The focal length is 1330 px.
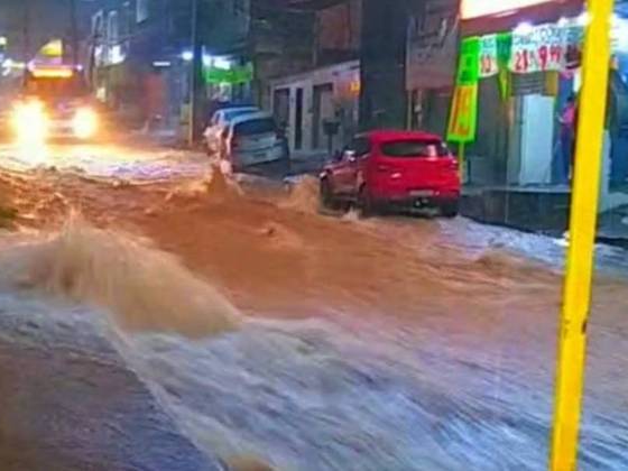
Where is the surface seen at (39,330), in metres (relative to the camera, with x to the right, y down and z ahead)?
(-2.22, 0.77, 10.68)

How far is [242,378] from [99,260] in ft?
14.4

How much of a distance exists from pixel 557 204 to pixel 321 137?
20.7 m

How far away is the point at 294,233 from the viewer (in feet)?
73.3

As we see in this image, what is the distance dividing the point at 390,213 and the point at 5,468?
2004 cm

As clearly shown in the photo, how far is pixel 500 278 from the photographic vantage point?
17002 mm

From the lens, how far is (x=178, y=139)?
58.2 meters

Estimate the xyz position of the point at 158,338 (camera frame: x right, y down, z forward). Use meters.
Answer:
(-1.36, 0.90, 11.59)

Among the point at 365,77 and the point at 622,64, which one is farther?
the point at 365,77

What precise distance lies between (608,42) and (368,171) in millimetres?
23160

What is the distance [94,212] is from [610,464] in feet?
60.9

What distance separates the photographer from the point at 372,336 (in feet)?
40.7

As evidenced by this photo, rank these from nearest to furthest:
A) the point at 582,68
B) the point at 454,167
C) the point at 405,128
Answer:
the point at 582,68 < the point at 454,167 < the point at 405,128

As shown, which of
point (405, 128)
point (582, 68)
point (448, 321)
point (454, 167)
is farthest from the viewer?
point (405, 128)

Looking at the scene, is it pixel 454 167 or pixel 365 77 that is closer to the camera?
pixel 454 167

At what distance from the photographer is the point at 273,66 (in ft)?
170

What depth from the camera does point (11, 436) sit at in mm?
7064

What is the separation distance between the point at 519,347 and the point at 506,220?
13.7 m

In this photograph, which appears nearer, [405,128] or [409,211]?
[409,211]

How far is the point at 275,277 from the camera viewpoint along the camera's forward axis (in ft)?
54.6

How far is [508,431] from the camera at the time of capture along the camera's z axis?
8776mm

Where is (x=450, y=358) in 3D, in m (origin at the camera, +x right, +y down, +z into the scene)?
(1.17, 1.06, 11.45)

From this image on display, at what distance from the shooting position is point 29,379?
8615 millimetres
